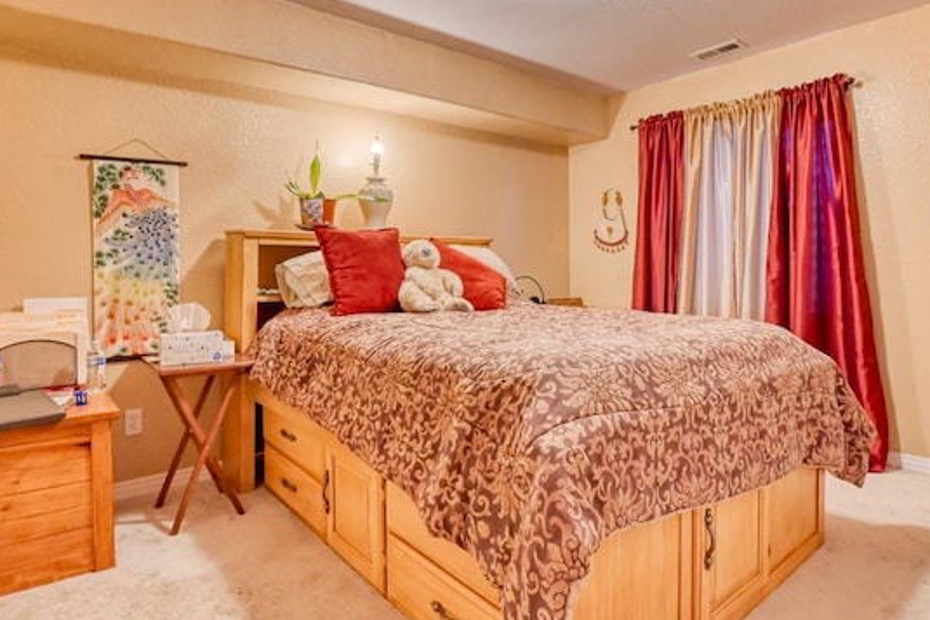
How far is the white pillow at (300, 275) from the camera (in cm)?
268.9
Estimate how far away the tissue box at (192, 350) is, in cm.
235.5
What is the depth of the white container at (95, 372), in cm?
225.0
